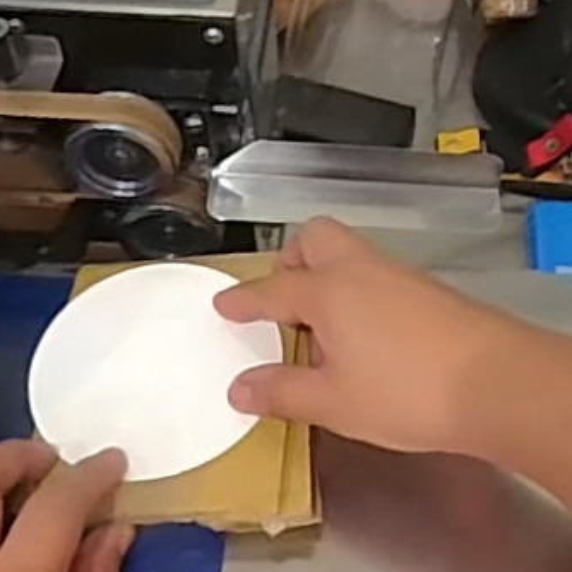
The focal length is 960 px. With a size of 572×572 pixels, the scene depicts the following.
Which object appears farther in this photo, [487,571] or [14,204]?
[14,204]

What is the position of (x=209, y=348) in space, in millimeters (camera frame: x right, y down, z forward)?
(-30, 24, 388)

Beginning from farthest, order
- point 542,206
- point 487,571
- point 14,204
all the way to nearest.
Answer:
point 542,206, point 14,204, point 487,571

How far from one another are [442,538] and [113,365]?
152 millimetres

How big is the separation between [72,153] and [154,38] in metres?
0.063

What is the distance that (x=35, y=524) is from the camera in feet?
1.060

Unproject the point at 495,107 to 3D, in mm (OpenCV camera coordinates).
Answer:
(160, -137, 719)

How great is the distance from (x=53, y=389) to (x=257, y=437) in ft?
0.273

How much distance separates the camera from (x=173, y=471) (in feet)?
1.184

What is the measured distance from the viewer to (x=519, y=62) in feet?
2.396

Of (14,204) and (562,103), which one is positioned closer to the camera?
(14,204)

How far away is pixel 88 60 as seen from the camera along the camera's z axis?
0.432 metres

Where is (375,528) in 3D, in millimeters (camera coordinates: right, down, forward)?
(38, 102, 411)

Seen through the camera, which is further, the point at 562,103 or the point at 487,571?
the point at 562,103

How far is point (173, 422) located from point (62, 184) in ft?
0.419

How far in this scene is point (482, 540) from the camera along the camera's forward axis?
398mm

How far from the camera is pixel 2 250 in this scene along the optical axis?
467 mm

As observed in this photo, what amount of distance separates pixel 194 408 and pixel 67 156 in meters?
0.127

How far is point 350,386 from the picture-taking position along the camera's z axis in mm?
324

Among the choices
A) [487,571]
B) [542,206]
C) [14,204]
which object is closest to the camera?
[487,571]

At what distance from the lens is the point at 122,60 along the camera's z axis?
432 millimetres

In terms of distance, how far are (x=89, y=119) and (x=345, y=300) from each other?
15.0 cm

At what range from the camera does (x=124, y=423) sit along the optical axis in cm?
37.4
